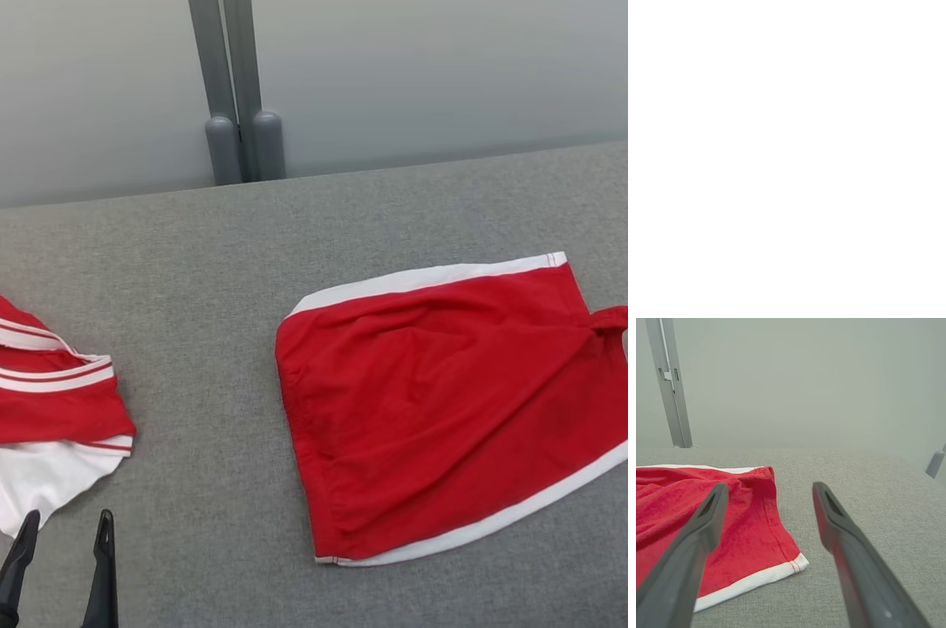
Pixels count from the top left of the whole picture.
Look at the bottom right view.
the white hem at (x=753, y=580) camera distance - 20.0 cm.
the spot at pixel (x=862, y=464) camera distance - 45.0 cm.
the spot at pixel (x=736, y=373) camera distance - 65.5 cm.
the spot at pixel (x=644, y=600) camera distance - 4.8 cm.
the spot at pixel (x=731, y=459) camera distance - 41.0 cm.
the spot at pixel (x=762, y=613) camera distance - 18.4 cm.
